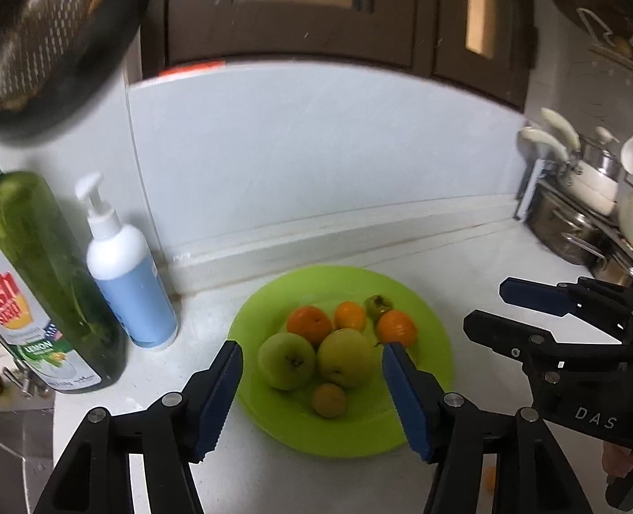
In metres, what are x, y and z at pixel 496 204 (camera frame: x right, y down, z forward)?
(0.377, -0.115, 0.488)

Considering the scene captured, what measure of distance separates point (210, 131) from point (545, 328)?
484 millimetres

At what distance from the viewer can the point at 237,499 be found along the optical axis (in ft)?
0.468

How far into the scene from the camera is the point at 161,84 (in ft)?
0.601

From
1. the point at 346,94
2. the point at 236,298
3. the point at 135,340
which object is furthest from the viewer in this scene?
the point at 236,298

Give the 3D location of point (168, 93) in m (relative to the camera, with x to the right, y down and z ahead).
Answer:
(-0.132, -0.150, 0.191)

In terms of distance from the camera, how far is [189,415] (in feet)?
0.221

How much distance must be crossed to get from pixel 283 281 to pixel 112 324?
19.4 centimetres

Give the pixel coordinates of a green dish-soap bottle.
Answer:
(33, 294)

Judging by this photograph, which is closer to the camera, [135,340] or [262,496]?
[262,496]

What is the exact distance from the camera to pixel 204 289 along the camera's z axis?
31.9cm

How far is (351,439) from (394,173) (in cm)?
31.8

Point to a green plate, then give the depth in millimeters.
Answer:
[433,330], 266 millimeters

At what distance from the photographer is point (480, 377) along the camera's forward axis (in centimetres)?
23.4

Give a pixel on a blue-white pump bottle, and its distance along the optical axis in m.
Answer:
[129,280], 0.185 m

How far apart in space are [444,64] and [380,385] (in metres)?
0.475

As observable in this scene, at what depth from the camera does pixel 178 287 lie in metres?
0.302

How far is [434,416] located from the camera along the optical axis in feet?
0.220

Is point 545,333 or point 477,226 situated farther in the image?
point 477,226

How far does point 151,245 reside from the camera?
272mm
